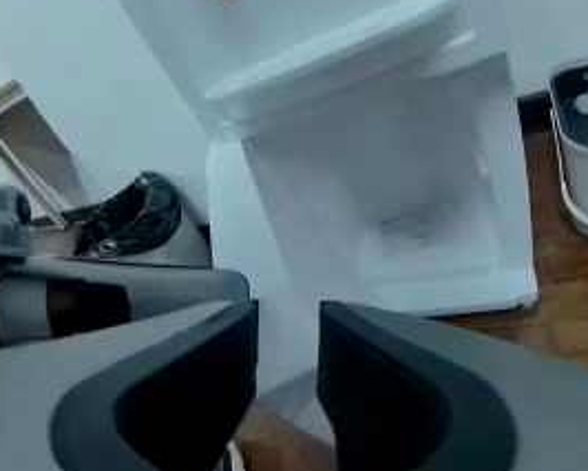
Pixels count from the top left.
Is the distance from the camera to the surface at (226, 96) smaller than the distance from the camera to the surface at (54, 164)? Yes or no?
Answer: Yes
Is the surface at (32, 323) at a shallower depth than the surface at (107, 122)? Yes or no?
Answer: Yes
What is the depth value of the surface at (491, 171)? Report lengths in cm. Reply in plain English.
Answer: It's 31.7 cm away.
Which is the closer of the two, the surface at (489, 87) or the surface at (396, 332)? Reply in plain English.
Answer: That's the surface at (396, 332).
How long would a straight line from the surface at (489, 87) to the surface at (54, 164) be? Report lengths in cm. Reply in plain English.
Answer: About 173.5 cm.
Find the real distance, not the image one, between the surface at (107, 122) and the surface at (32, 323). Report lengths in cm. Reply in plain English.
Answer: Roughly 67.3 cm in a straight line.
